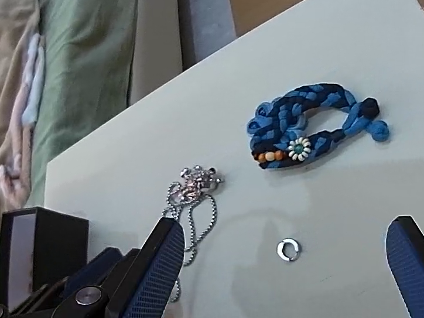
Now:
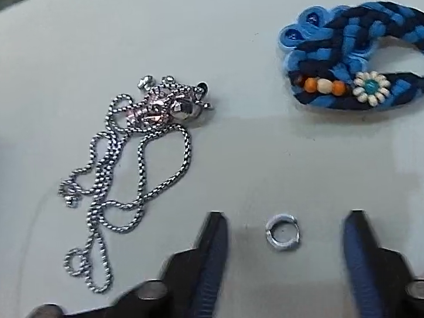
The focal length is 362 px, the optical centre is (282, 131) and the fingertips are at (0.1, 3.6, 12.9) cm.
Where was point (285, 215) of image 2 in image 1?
[287, 239]
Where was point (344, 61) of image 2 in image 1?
[285, 134]
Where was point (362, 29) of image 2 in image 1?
[288, 112]
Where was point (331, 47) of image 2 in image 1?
[273, 129]
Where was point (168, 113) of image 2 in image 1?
[198, 189]
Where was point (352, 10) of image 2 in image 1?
[280, 100]
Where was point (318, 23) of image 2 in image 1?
[265, 114]
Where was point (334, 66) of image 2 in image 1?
[279, 140]
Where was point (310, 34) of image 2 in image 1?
[262, 122]
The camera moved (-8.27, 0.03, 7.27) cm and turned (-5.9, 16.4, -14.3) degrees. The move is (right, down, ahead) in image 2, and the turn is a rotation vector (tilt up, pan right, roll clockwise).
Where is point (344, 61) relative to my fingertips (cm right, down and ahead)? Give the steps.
In image 1: (285, 134)
Lens distortion: small
Corrected for the turn = (285, 134) rotated by (5.9, -16.4, 14.3) degrees = (183, 83)
Shift in x = 183 − 344 = -161 px
Pixels from centre = 183 − 282 = -99 px
Depth = (focal length × move right − pixels from centre × move ahead) ÷ shift = (362 × (-8.27) − (-99) × 7.27) ÷ (-161) = (-2993.74 − (-719.73)) ÷ (-161) = -2274.01 ÷ (-161) = 14.1 cm
Right of the camera = (x − centre x) × depth ÷ focal length = (344 − 282) × 14.1 ÷ 362 = 2.4 cm
Down from the camera = (y − centre y) × depth ÷ focal length = (61 − 131) × 14.1 ÷ 362 = -2.7 cm
Offset = (right, down, depth) − fingertips = (2.4, -2.7, 14.1) − (0.1, 3.6, 12.9) = (2.3, -6.3, 1.2) cm
Would the fingertips close on that exact spot? no
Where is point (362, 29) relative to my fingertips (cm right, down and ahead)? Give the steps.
In image 1: (288, 112)
Lens distortion: small
Corrected for the turn = (288, 112) rotated by (5.9, -16.4, 14.3) degrees = (192, 62)
Shift in x = 192 − 362 = -170 px
Pixels from centre = 192 − 282 = -90 px
Depth = (focal length × move right − pixels from centre × move ahead) ÷ shift = (362 × (-8.27) − (-90) × 7.27) ÷ (-170) = (-2993.74 − (-654.3)) ÷ (-170) = -2339.44 ÷ (-170) = 13.8 cm
Right of the camera ≈ 3.2 cm
Down from the camera ≈ -4.1 cm
Offset = (right, down, depth) − fingertips = (3.2, -4.1, 13.8) − (0.1, 3.6, 12.9) = (3.1, -7.7, 0.9) cm
Would the fingertips close on that exact spot? no
